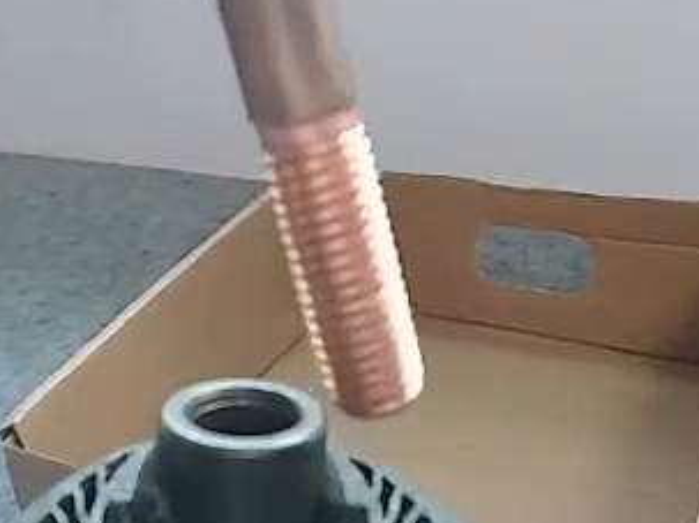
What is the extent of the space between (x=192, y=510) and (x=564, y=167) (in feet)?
1.29

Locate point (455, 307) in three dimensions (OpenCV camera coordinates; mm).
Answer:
(44, 19, 432)

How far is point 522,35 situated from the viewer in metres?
0.46

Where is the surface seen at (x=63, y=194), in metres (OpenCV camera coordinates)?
(-0.167, -0.039, 0.612)

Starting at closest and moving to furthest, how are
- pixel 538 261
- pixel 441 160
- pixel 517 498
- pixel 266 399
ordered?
pixel 266 399
pixel 517 498
pixel 538 261
pixel 441 160

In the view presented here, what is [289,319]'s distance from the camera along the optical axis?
40.1cm

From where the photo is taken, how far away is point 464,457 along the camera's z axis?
0.36 meters

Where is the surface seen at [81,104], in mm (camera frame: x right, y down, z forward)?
(-153, -89, 598)

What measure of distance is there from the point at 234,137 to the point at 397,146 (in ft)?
0.33

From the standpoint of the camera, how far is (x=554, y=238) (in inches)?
17.00

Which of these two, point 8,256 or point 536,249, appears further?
point 8,256

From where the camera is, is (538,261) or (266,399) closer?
(266,399)

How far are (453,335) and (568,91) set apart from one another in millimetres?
125

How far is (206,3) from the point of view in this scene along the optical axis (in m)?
0.53

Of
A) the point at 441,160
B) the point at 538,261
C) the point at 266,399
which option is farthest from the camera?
the point at 441,160

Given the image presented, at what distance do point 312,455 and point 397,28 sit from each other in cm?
39.2

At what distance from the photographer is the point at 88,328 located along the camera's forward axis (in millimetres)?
472

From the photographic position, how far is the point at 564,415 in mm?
372

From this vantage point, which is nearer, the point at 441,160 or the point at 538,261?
the point at 538,261

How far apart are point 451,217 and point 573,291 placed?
56 mm

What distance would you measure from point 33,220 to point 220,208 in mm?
108

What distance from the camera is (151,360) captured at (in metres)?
0.33

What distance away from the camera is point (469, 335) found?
0.42 m
